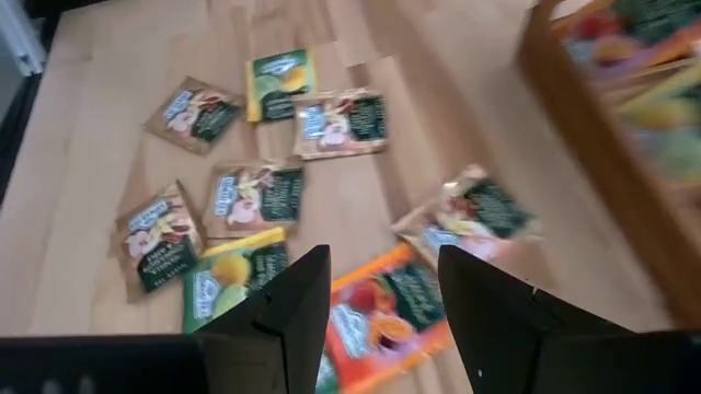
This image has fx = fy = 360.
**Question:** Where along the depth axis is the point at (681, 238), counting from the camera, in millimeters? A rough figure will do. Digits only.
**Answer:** 177

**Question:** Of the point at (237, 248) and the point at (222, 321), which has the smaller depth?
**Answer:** point at (222, 321)

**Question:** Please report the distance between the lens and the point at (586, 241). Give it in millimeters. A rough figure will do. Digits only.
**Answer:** 225

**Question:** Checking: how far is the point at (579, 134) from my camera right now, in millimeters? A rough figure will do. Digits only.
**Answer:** 238

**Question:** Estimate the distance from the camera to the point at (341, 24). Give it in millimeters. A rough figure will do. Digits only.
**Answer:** 353

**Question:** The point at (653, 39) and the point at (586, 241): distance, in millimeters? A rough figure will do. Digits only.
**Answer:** 134

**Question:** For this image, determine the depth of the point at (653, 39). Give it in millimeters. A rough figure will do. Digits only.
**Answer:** 222

